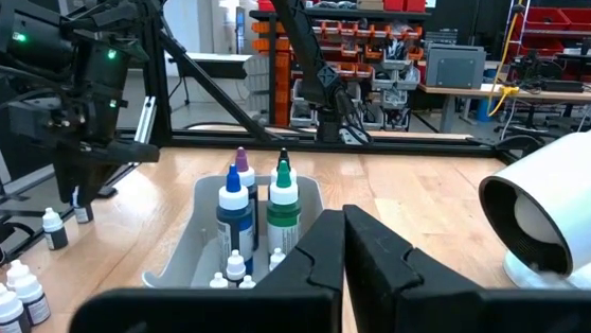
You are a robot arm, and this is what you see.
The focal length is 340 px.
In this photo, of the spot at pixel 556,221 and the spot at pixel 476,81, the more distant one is the spot at pixel 476,81.
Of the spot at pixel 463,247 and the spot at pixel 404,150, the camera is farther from the spot at pixel 404,150.
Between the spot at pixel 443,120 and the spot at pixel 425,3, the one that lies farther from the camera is the spot at pixel 443,120.
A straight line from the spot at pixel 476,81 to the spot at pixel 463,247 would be 2.02 m long.
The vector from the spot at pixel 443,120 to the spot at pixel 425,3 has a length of 0.90 m.
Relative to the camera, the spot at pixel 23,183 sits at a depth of 2.32 m.
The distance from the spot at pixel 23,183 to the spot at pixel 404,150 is 2.59 m.
